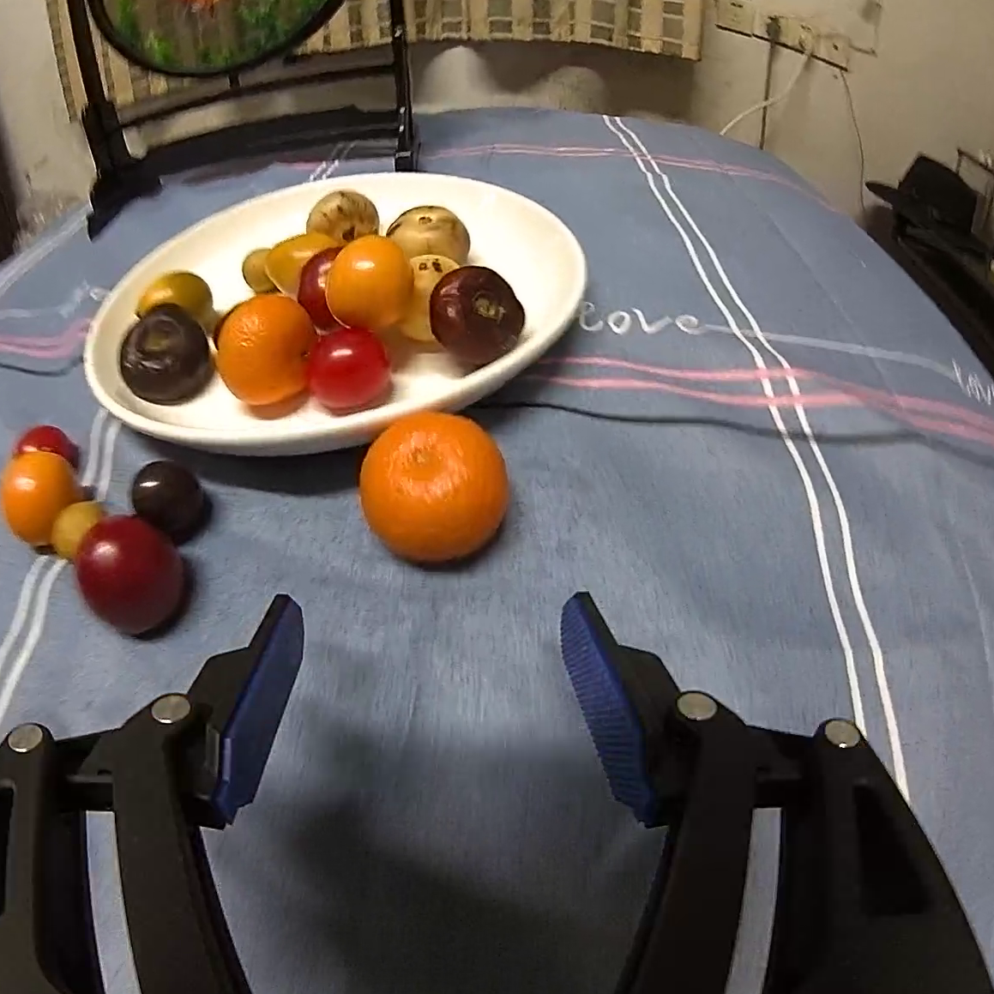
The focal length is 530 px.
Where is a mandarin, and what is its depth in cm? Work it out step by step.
Location: (434, 486)
Opposite edges: (417, 414), (451, 562)
Size in pixels = √((451 − 417)² + (562 − 414)²) = 152 px
Real size ≈ 4.6 cm
Depth = focal length × real size / size in pixels = 530 × 4.6 / 152 = 16.0 cm
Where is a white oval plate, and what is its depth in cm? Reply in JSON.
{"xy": [528, 237], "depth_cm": 26.8}
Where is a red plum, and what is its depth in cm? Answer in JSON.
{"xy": [131, 574], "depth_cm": 13.9}
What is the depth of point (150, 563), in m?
0.143
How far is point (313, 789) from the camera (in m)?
0.120
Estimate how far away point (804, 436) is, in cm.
18.3
